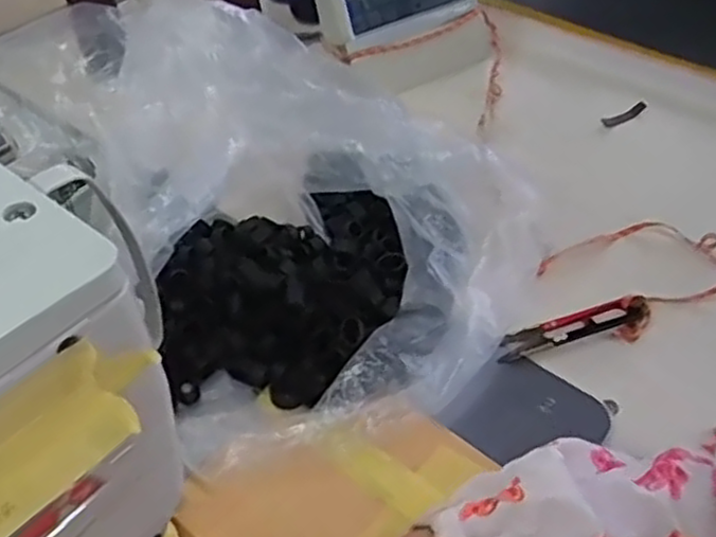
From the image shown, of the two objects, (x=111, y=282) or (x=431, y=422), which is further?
(x=431, y=422)

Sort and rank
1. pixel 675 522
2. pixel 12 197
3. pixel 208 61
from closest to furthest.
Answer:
1. pixel 12 197
2. pixel 675 522
3. pixel 208 61

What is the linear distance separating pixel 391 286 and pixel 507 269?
0.090 meters

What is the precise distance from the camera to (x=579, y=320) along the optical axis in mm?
517

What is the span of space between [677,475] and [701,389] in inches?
5.71

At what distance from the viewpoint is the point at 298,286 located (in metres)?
0.511

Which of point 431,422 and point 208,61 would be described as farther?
point 208,61

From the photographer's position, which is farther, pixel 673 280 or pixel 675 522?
pixel 673 280

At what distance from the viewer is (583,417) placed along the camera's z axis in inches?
18.61

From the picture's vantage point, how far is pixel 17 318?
0.212 m

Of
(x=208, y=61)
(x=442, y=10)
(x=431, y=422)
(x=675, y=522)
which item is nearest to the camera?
(x=675, y=522)

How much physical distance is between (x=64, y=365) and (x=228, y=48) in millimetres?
362

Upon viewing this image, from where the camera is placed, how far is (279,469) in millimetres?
442

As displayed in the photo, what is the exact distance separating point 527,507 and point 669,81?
510 mm

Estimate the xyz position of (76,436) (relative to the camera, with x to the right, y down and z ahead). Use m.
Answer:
(-0.083, 0.050, 0.230)

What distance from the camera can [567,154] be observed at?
27.70 inches

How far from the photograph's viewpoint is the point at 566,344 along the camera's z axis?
0.502m

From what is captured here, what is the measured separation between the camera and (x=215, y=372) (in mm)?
509

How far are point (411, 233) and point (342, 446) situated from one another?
0.155m

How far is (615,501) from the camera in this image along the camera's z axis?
1.172 feet

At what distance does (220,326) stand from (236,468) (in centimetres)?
10.3

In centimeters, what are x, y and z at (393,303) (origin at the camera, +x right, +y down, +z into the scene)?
(2.3, 2.2, 49.6)

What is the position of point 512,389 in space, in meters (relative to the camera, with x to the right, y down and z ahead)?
(0.098, 0.077, 0.488)
